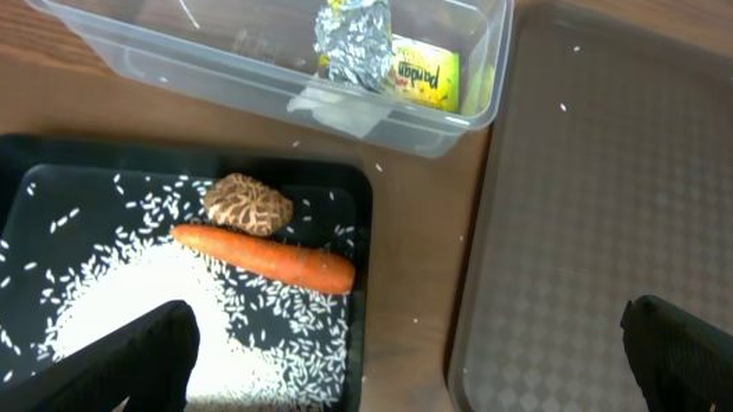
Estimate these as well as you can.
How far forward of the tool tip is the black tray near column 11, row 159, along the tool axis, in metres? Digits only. 0.22
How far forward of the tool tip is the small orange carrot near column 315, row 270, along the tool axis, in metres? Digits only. 0.18
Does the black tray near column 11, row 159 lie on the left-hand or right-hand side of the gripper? left
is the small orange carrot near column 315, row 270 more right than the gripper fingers Nope.
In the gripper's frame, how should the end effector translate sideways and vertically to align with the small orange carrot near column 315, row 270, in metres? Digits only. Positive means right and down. (-0.07, 0.14)
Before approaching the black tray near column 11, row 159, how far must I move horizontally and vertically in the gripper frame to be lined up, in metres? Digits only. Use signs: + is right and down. (-0.29, 0.07)
